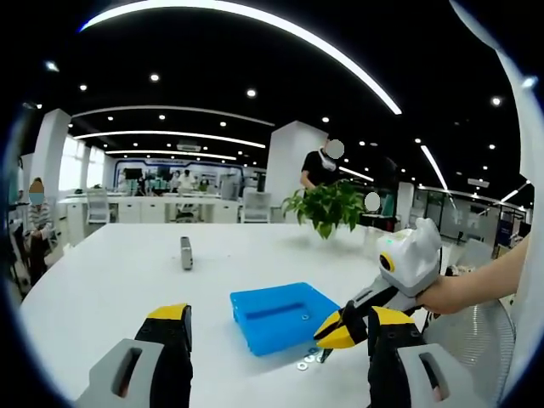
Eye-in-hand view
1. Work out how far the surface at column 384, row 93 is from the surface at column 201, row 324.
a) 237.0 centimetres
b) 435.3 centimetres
a
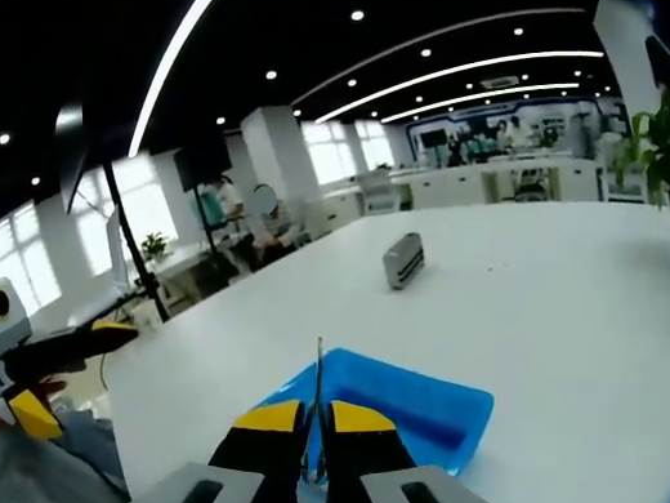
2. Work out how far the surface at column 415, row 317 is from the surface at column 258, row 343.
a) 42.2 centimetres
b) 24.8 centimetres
b
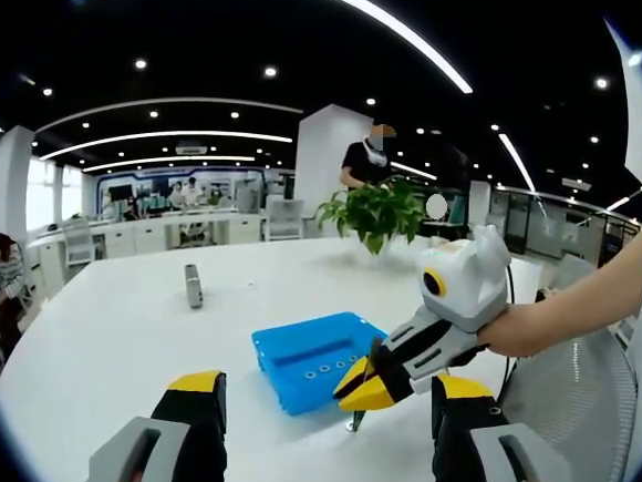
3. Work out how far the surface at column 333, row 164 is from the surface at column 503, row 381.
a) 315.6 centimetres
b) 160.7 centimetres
a
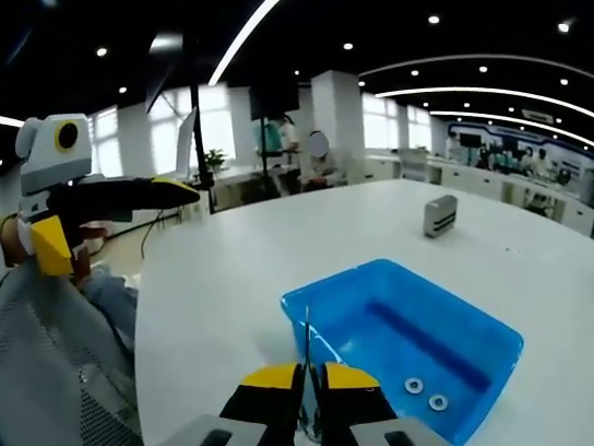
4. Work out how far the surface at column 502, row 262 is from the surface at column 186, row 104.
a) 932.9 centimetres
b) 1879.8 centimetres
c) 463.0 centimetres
c
